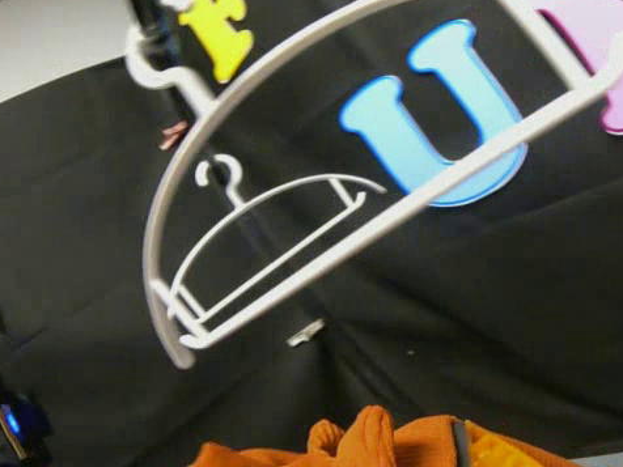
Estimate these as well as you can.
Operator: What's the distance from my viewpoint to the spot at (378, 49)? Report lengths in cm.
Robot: approx. 67.6 centimetres
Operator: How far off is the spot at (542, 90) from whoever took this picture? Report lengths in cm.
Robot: approx. 51.5 centimetres
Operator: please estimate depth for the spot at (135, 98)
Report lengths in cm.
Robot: approx. 119.1 centimetres
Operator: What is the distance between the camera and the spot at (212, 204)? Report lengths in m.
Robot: approx. 1.183 metres
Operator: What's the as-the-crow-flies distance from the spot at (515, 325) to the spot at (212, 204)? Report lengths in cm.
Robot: approx. 86.6 centimetres
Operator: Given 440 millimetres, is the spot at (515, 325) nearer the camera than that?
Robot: no
